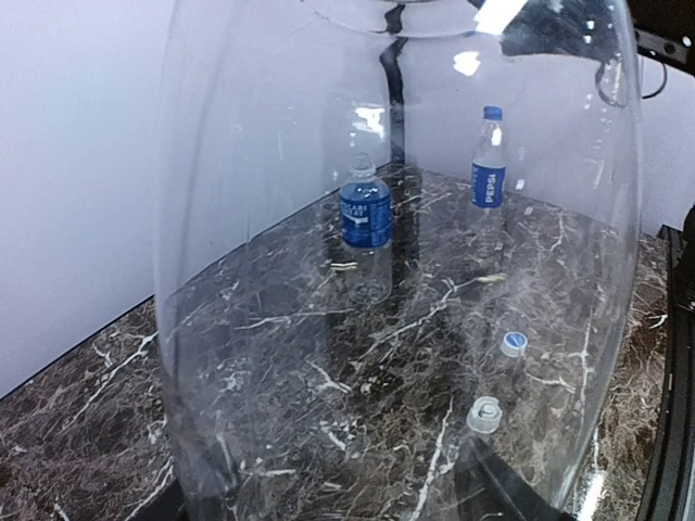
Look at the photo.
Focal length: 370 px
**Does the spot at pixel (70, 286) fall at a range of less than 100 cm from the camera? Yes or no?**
yes

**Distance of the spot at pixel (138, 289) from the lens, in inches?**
about 22.2 in

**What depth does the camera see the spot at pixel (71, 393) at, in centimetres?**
about 39.7 cm

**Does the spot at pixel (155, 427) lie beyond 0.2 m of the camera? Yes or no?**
yes

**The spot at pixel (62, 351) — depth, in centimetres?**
about 47.9 cm

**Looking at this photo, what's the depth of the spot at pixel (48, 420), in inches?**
about 14.1 in

